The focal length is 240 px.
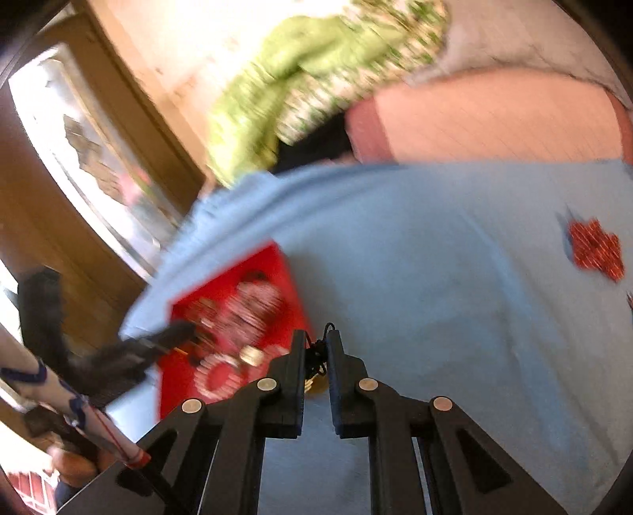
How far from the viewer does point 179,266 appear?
0.543 metres

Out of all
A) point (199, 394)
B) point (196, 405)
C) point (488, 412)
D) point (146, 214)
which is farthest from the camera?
point (146, 214)

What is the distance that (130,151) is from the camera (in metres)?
0.765

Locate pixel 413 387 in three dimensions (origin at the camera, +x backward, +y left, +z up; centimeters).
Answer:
(-18.7, -9.1, -10.3)

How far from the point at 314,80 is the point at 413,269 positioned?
1.790ft

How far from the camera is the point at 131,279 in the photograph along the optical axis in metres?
0.834

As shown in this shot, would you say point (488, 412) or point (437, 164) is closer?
point (488, 412)

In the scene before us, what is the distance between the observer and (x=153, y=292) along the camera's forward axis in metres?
0.533

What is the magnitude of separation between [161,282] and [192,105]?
2.977 ft

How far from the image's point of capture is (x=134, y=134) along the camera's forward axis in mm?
758

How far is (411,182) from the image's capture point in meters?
0.404

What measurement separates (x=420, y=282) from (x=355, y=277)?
0.280 ft

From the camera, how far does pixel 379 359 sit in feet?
0.730

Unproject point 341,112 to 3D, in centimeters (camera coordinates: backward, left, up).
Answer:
(-48.9, -7.1, 38.6)

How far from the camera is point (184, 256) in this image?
22.75 inches

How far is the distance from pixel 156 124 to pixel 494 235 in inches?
52.32

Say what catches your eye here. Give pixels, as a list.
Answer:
- amber bead (316, 382)

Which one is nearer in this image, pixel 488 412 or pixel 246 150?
pixel 488 412
